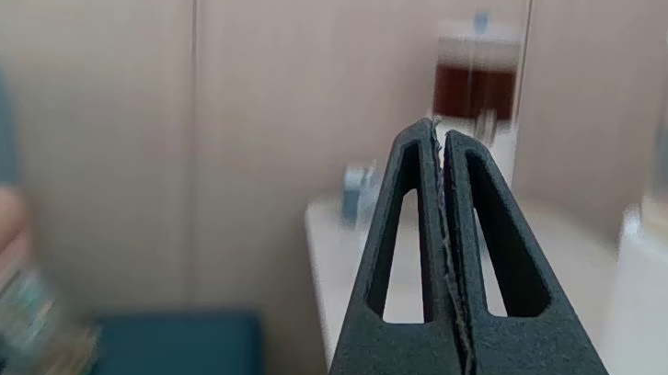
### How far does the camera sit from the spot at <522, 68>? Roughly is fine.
1.5 meters

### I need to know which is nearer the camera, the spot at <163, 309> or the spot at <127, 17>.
The spot at <127, 17>

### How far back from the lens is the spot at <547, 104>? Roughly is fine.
1.6 meters

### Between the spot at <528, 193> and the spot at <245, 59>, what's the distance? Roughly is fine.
0.8 meters

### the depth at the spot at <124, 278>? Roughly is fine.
1.6 meters

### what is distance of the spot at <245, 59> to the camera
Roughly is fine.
1.4 meters

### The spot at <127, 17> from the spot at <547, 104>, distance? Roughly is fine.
1.1 meters

